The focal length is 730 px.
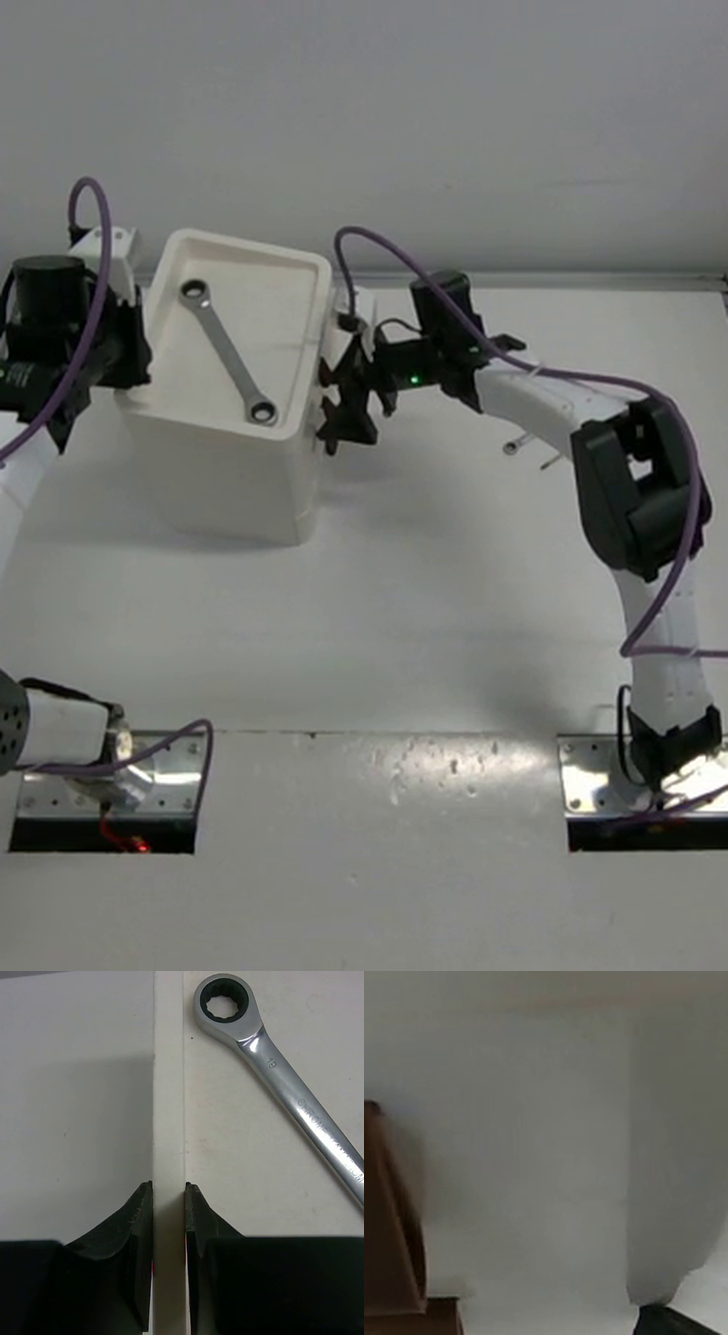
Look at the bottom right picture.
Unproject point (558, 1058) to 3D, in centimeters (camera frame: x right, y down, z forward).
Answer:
(0.1, -0.9, 7.1)

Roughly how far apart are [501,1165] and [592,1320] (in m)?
0.078

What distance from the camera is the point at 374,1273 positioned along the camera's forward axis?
0.093 metres

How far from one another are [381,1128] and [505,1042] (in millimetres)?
18

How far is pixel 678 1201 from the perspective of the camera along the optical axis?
10.1cm

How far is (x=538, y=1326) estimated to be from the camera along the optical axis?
16.0 cm

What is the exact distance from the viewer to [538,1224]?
0.106m

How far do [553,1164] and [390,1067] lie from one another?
0.027m

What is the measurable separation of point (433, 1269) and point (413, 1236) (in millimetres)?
25

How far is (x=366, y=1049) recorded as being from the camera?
67 millimetres

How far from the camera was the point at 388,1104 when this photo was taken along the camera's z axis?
7.5 centimetres

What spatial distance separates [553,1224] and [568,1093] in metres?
0.034

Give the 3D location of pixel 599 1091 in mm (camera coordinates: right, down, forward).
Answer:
(5, -6, 76)

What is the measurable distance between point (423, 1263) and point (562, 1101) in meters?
0.038

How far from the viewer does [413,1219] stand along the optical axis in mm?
97

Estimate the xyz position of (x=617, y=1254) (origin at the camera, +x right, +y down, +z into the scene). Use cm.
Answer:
(1.1, 1.6, 11.9)

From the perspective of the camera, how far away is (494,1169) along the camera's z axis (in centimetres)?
8.9

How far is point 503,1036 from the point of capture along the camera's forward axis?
0.067 m
